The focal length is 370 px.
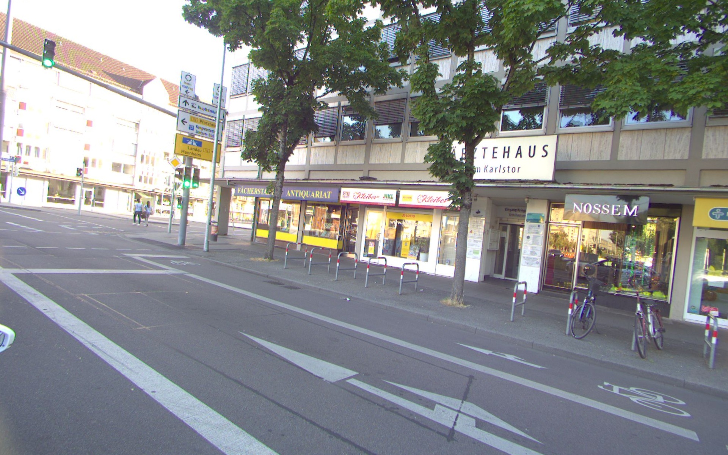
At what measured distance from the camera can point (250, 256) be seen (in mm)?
14597

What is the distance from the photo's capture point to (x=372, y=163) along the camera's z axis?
16081 millimetres

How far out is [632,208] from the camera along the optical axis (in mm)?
9366

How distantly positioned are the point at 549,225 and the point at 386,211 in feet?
20.3

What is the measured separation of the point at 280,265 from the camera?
12514mm

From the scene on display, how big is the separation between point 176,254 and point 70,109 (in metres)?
48.8

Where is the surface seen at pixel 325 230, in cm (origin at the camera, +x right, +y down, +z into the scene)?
(-200, -36, 1868)

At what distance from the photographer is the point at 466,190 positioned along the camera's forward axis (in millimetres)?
8937

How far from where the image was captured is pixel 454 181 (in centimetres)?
869

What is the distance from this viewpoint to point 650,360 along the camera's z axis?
6.11 meters

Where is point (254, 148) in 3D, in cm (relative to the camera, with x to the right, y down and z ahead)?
(-452, -349, 1521)

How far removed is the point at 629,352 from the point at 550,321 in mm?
1835

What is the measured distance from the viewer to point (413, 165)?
14839mm

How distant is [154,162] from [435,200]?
56.4m

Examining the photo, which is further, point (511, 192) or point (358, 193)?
point (358, 193)

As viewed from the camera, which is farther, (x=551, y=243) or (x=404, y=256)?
(x=404, y=256)

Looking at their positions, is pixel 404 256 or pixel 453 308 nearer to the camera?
pixel 453 308

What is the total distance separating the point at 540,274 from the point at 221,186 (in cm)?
1776

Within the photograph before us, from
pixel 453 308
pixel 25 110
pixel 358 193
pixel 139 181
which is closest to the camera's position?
pixel 453 308

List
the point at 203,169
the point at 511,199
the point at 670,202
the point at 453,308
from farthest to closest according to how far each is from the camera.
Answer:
the point at 203,169 → the point at 511,199 → the point at 670,202 → the point at 453,308

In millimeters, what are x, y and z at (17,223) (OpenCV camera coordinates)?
(-15396, -589, 16555)

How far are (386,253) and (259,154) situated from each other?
693 centimetres

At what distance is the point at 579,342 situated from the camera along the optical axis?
6.78 meters
